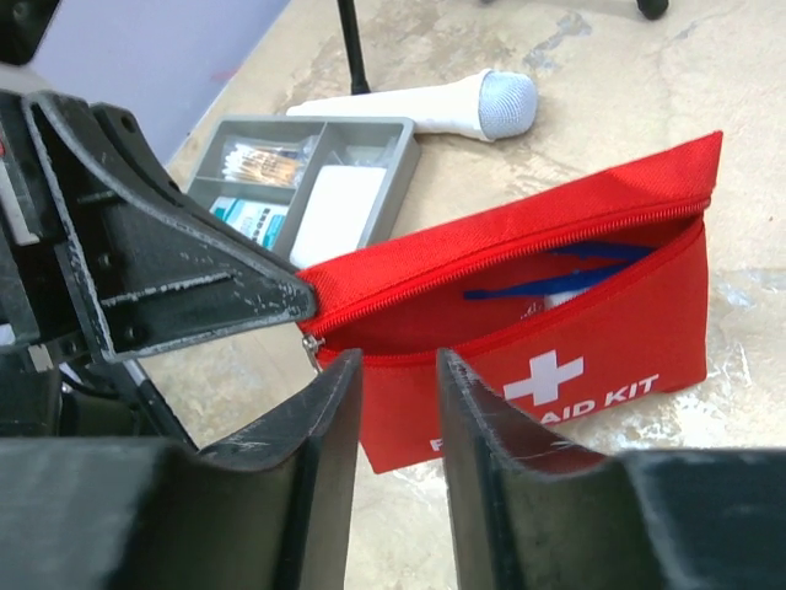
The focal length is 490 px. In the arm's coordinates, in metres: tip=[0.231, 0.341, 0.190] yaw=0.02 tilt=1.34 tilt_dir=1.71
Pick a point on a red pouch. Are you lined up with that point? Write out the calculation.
Red pouch: at (626, 341)
Spot straight below the gripper: (527, 441)
Error right in the picture ≈ 0.066 m
Error up in the picture ≈ 0.027 m
Picture right, in the arm's axes = (cos(yaw), sin(yaw)) = (cos(0.02), sin(0.02)) = (1.000, 0.020)
Picture up, in the arm's axes = (-sin(yaw), cos(yaw)) = (-0.020, 1.000)
Move = error right × picture right + error up × picture up = 0.066 × (1.000, 0.020) + 0.027 × (-0.020, 1.000) = (0.065, 0.028) m
Goal = tip + move = (0.231, 0.341) + (0.065, 0.028) = (0.296, 0.369) m
Distance to move = √(0.065² + 0.028²) = 0.071 m
Lined up (within 0.02 m)? 0.071 ≥ 0.02, so no
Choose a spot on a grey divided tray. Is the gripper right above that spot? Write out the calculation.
Grey divided tray: at (353, 140)
Spot straight below the gripper: (527, 441)
Error right in the picture ≈ -0.115 m
Error up in the picture ≈ 0.257 m
Picture right, in the arm's axes = (cos(yaw), sin(yaw)) = (cos(0.02), sin(0.02)) = (1.000, 0.020)
Picture up, in the arm's axes = (-sin(yaw), cos(yaw)) = (-0.020, 1.000)
Move = error right × picture right + error up × picture up = -0.115 × (1.000, 0.020) + 0.257 × (-0.020, 1.000) = (-0.120, 0.255) m
Goal = tip + move = (0.231, 0.341) + (-0.120, 0.255) = (0.111, 0.596) m
Distance to move = √((-0.120)² + 0.255²) = 0.282 m
Lined up (within 0.02 m)? 0.282 ≥ 0.02, so no
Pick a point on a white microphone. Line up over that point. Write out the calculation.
White microphone: at (489, 105)
Spot straight below the gripper: (527, 441)
Error right in the picture ≈ 0.010 m (measured parallel to the ground, though from here the point appears left of the landing spot)
Error up in the picture ≈ 0.217 m
Picture right, in the arm's axes = (cos(yaw), sin(yaw)) = (cos(0.02), sin(0.02)) = (1.000, 0.020)
Picture up, in the arm's axes = (-sin(yaw), cos(yaw)) = (-0.020, 1.000)
Move = error right × picture right + error up × picture up = 0.010 × (1.000, 0.020) + 0.217 × (-0.020, 1.000) = (0.006, 0.217) m
Goal = tip + move = (0.231, 0.341) + (0.006, 0.217) = (0.237, 0.558) m
Distance to move = √(0.006² + 0.217²) = 0.217 m
Lined up already (within 0.02 m)? 0.217 ≥ 0.02, so no
